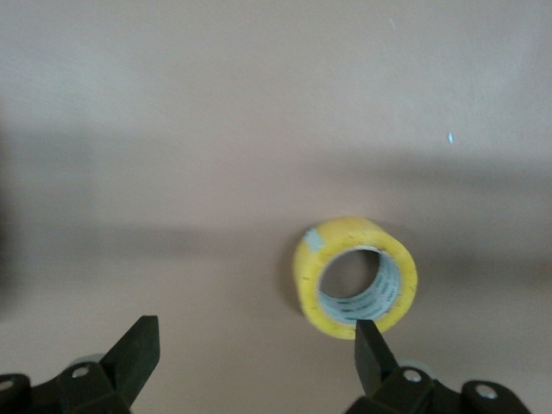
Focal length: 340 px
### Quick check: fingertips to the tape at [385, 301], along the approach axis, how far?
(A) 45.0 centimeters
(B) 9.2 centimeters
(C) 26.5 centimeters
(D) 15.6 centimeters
(D) 15.6 centimeters

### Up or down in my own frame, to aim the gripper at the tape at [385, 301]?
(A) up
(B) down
(B) down

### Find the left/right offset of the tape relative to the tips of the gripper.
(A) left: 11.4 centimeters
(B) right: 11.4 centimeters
(B) right: 11.4 centimeters

